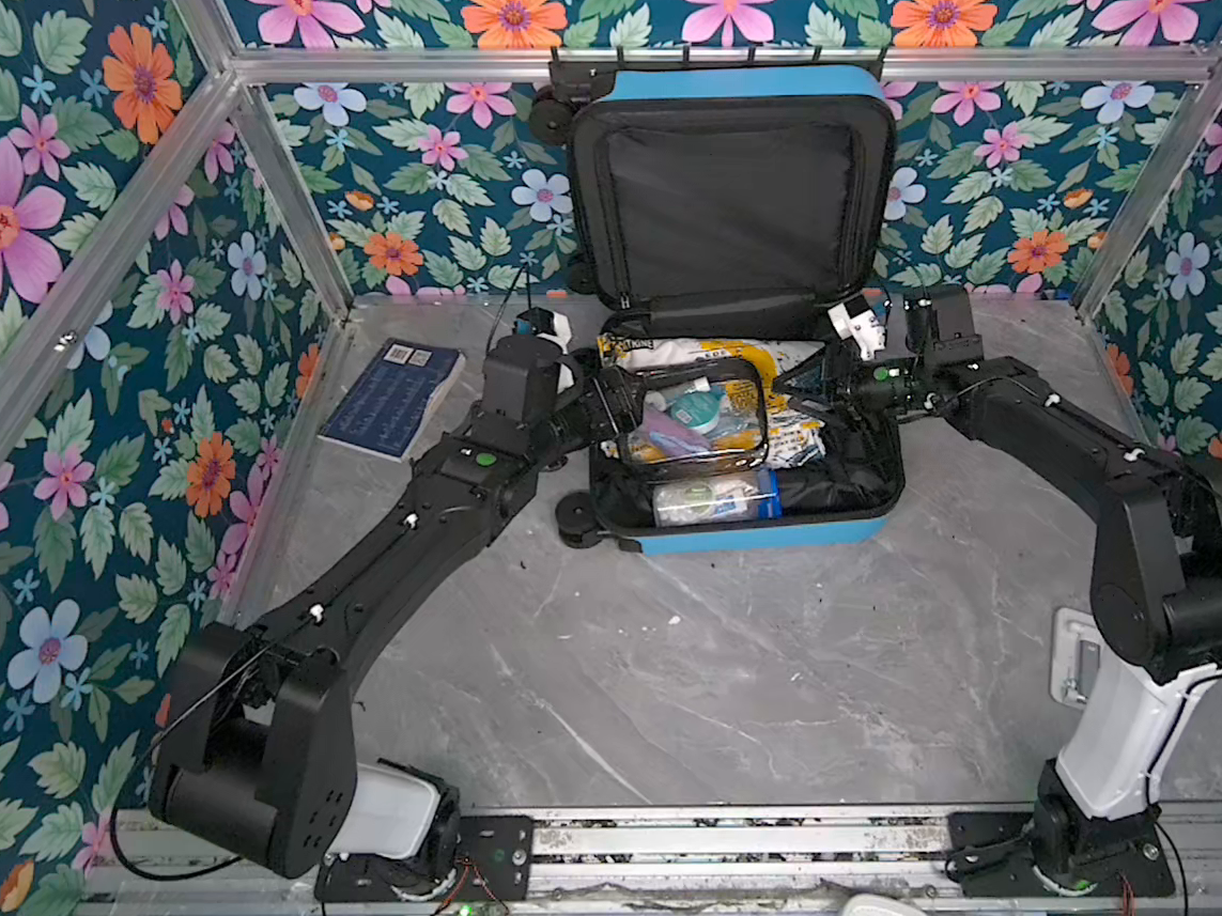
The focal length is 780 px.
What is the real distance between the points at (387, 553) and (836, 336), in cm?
55.5
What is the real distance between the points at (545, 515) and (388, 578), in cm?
48.4
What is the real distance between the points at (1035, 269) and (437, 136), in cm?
91.1
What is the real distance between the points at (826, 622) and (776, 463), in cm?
19.8
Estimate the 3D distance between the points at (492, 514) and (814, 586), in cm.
47.3
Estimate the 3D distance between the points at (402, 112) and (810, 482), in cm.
70.3
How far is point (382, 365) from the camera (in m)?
1.13
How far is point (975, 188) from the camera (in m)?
1.11
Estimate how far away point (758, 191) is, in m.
0.94
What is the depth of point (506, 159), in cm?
106.6
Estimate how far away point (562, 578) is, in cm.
93.7
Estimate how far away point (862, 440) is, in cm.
100.9
